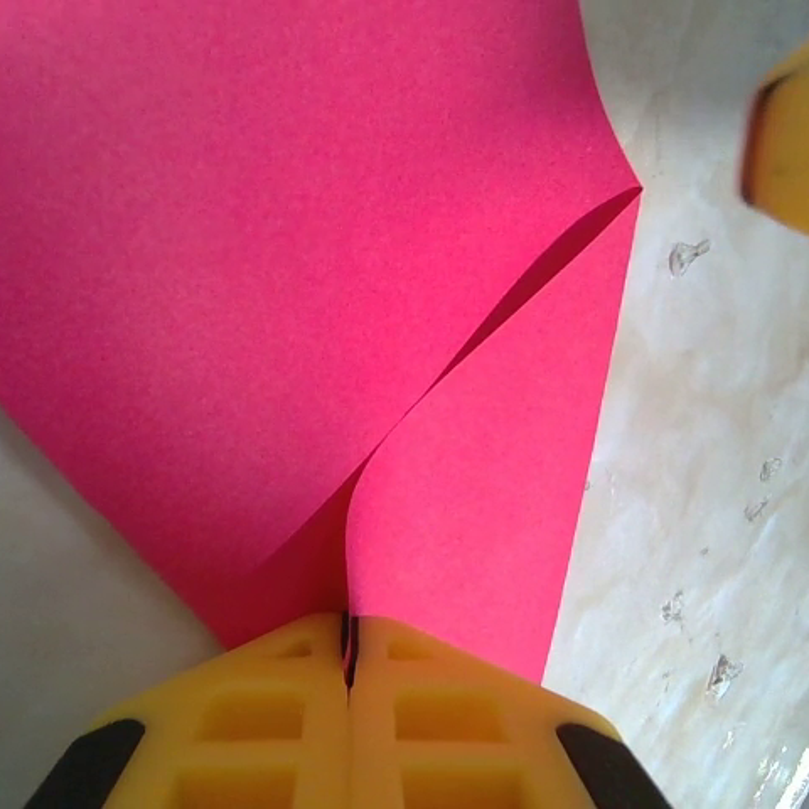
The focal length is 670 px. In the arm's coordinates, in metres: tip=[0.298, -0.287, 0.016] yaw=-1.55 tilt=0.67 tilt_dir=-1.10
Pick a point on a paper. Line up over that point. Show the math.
Paper: pixel (208, 235)
Spot straight below the gripper: (341, 645)
Offset right in the image ~ -0.020 m
Offset up in the image ~ 0.056 m
Image right, in the arm's axes = (cos(yaw), sin(yaw)) = (cos(-1.55), sin(-1.55)) = (0.021, -1.000)
Image up, in the arm's axes = (-sin(yaw), cos(yaw)) = (1.000, 0.021)
Move = offset right * image right + offset up * image up = -0.020 * (0.021, -1.000) + 0.056 * (1.000, 0.021) = (0.056, 0.021) m
Goal = tip + move = (0.298, -0.287) + (0.056, 0.021) = (0.354, -0.266) m
Length of the move = sqrt(0.056**2 + 0.021**2) = 0.060 m
Lined up already (within 0.02 m)? 0.060 >= 0.02, so no
